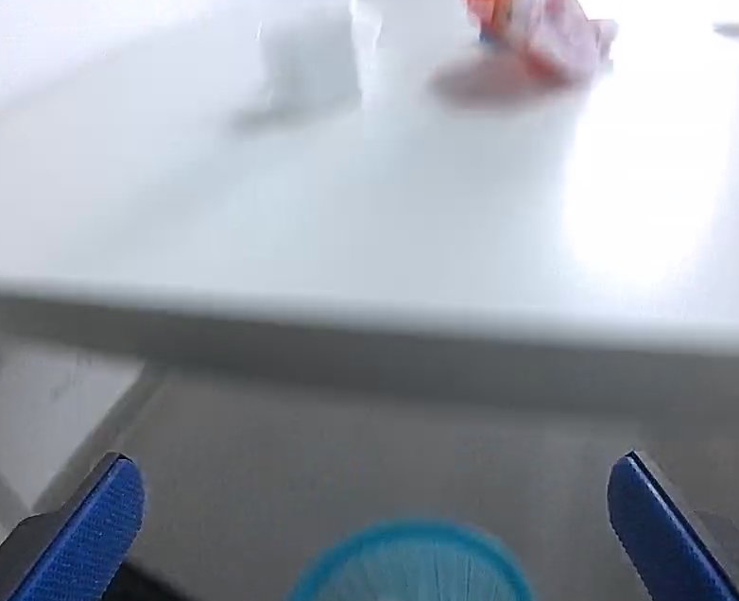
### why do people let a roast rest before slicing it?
resting helps the meat hold on to its juices so it stays moist when you cut it.

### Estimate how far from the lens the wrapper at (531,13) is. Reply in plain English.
The wrapper at (531,13) has a depth from the camera of 295 mm.

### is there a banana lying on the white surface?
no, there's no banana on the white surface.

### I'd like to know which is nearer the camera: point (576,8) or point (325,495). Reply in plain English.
In the comparison between point (576,8) and point (325,495), the closer to the camera is point (576,8).

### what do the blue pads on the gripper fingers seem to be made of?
they look like a textured rubber or plastic material.

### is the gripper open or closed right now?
the gripper is open, with its two fingers spread wide apart.

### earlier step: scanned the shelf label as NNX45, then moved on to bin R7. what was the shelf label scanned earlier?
NNX45

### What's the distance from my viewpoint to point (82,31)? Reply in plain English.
Measured from the camera, point (82,31) is 972 mm away.

